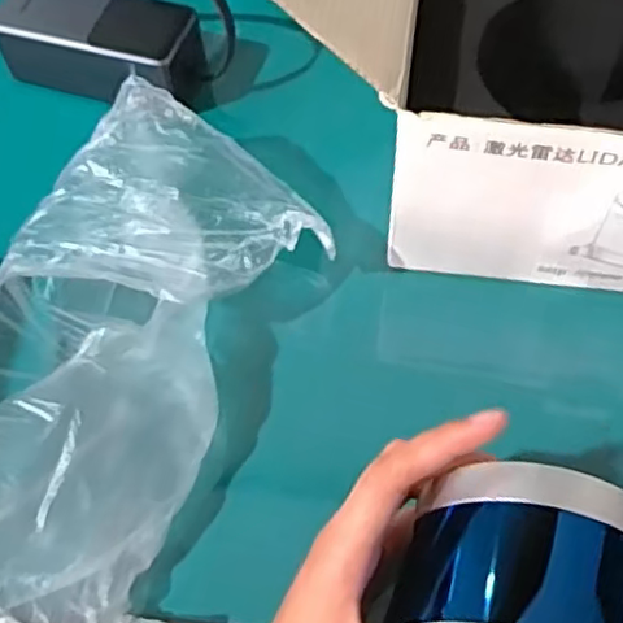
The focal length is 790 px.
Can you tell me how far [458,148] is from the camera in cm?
35.9

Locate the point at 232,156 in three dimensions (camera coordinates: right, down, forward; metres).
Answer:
(-0.042, -0.083, 0.422)

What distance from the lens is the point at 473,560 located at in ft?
0.978

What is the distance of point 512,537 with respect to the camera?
30.2cm

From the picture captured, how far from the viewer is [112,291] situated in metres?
0.446

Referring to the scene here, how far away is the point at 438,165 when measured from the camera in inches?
14.53

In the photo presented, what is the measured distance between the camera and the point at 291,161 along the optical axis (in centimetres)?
49.0

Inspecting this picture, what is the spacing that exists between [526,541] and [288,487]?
0.185 meters

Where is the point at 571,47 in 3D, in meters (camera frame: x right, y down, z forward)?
(0.144, -0.146, 0.443)

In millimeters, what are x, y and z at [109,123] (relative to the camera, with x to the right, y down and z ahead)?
(-110, -102, 429)

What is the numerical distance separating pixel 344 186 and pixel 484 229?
0.115 m

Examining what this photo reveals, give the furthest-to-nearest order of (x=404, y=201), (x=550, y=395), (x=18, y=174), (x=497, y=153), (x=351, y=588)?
(x=18, y=174), (x=550, y=395), (x=404, y=201), (x=497, y=153), (x=351, y=588)

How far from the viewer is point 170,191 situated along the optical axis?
1.314 feet

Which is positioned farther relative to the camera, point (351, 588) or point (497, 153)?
point (497, 153)

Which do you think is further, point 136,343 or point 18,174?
point 18,174

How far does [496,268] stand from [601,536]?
6.90 inches

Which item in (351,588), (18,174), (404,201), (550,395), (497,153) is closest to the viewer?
(351,588)

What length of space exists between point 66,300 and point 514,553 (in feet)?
0.948

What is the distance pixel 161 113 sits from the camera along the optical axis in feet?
1.397

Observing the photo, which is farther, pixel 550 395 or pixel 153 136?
pixel 550 395

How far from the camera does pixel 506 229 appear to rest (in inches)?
15.98
